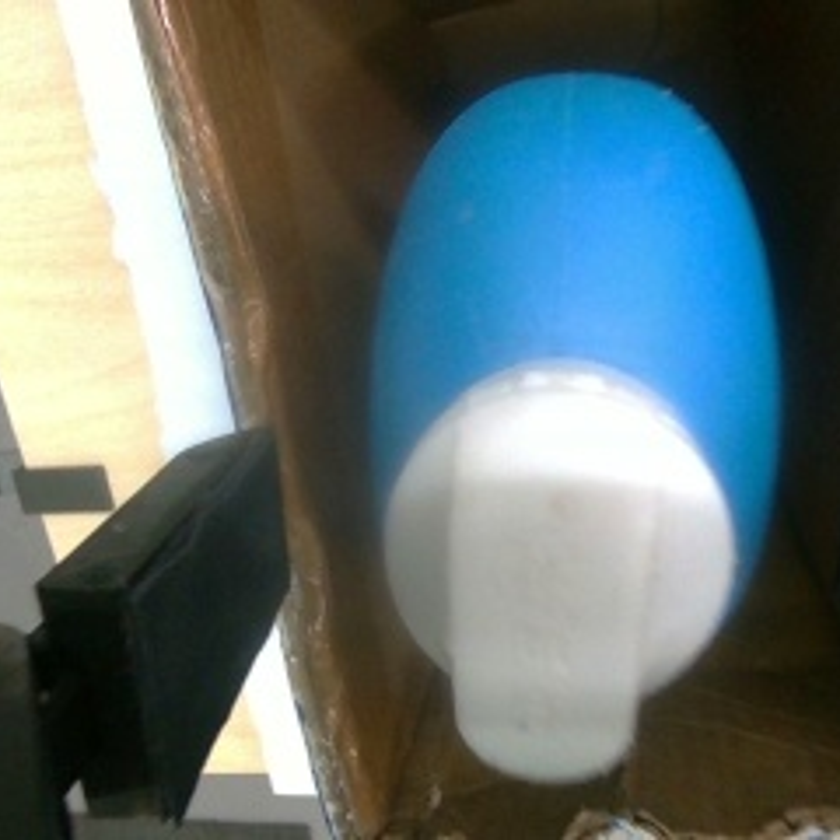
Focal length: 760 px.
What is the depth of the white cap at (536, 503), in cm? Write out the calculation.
Actual size ≈ 2.6 cm
Endpoints: (477, 385), (637, 704)
Apparent size = sqrt((637 - 477)^2 + (704 - 385)^2) = 357 px
Distance from the camera = focal length * actual size / apparent size = 760 * 2.6 / 357 = 5.5 cm
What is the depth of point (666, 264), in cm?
7.2
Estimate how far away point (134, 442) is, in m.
0.313
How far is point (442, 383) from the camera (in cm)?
7.1
